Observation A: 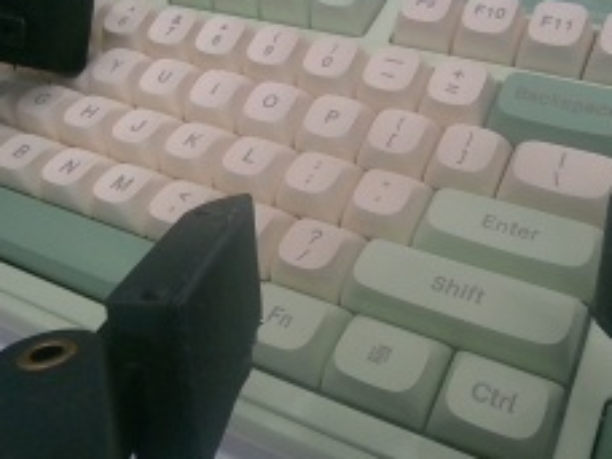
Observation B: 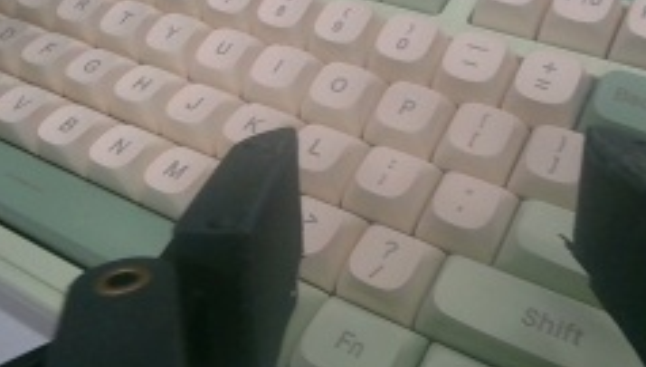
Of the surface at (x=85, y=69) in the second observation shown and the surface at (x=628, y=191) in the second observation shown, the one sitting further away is the surface at (x=85, y=69) in the second observation shown.
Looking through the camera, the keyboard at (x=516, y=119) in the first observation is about 0.14 m away.
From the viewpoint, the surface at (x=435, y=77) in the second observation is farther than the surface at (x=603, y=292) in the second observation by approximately 0.06 m.
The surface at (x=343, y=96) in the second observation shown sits 0.15 m from the camera.
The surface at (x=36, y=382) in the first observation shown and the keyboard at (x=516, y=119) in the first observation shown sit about 0.12 m from each other.
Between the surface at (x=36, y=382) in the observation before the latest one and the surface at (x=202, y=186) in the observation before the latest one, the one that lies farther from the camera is the surface at (x=202, y=186) in the observation before the latest one.
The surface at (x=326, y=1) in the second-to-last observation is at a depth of 0.18 m.
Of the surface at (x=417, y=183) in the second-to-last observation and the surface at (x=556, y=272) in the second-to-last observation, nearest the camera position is the surface at (x=556, y=272) in the second-to-last observation.
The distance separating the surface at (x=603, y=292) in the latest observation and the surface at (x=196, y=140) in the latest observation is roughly 0.10 m.
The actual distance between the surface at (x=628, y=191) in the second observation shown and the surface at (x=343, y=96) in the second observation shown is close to 0.08 m.
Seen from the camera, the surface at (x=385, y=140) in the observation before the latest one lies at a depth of 0.15 m.
